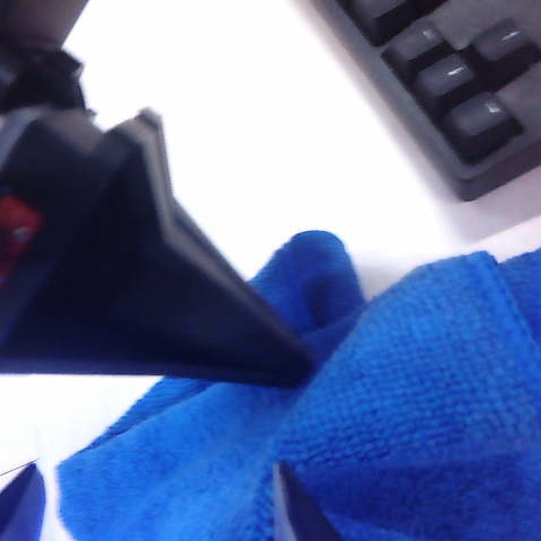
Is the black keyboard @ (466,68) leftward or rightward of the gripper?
right
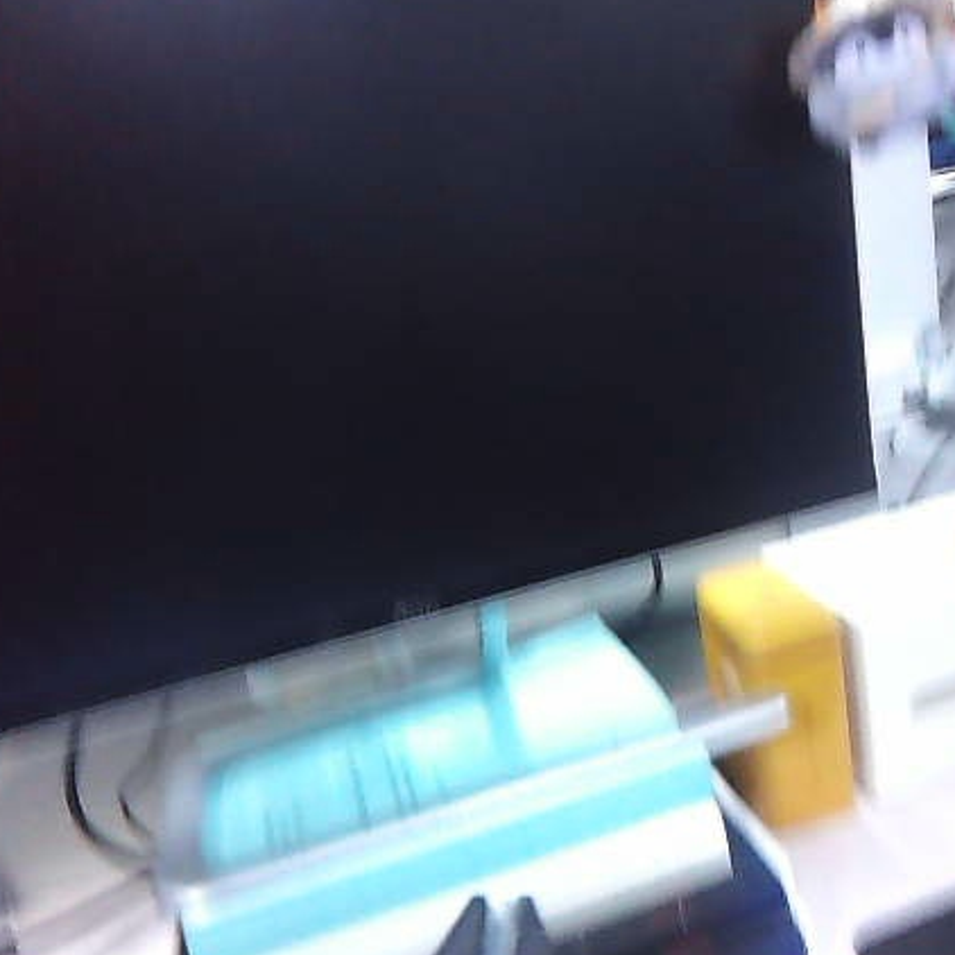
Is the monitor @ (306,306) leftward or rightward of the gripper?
left
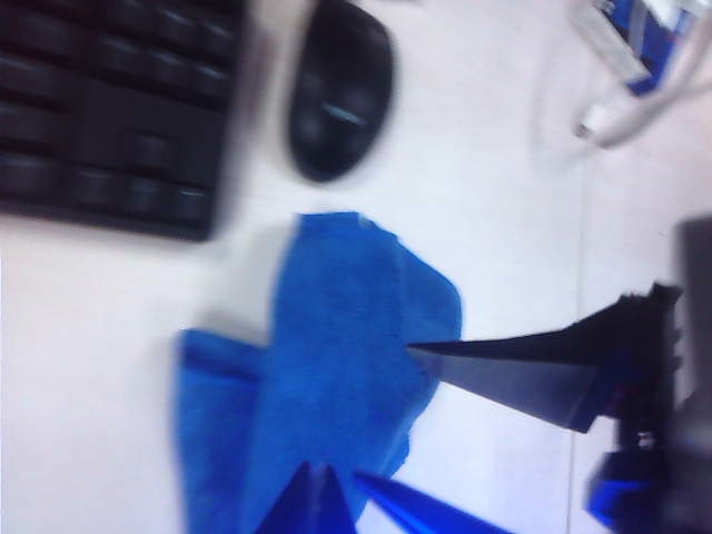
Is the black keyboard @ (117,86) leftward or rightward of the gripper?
left
